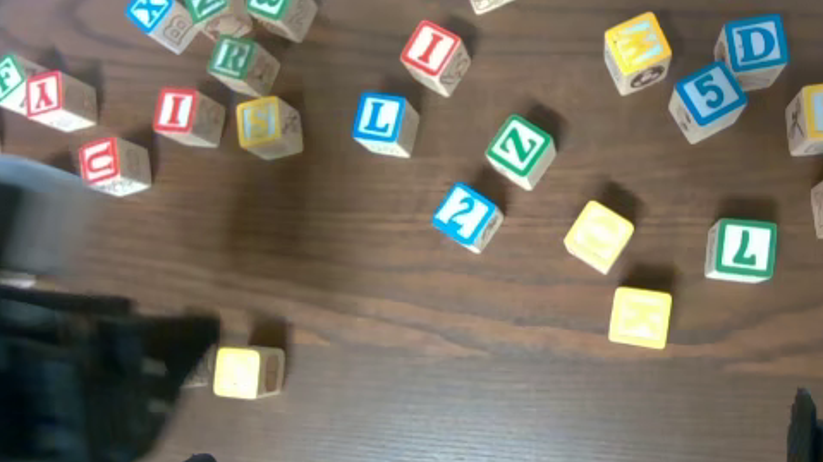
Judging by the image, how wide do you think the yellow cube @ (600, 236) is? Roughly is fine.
~3 centimetres
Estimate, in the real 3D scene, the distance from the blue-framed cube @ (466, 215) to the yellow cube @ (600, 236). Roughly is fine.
~8 centimetres
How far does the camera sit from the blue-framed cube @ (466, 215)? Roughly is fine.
~33 centimetres
